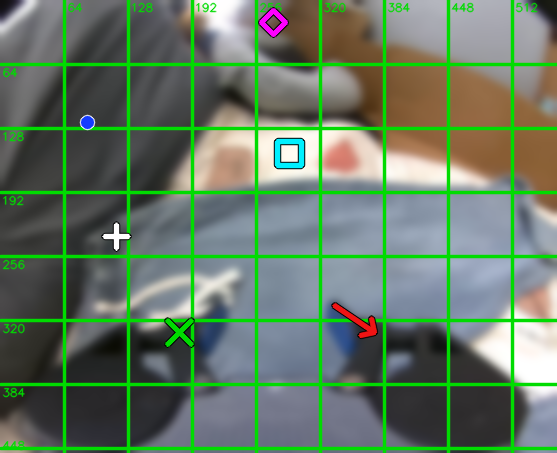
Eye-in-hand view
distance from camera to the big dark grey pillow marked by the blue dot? That's 0.252m.
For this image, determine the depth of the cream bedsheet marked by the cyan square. I'd say 0.366m.
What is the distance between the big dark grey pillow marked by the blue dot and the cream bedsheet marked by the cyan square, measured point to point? Around 0.301m.
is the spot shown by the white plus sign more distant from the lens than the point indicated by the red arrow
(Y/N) Y
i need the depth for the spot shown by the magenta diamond The spot shown by the magenta diamond sits about 0.419m away.
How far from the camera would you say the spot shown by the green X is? It's about 0.086m away.
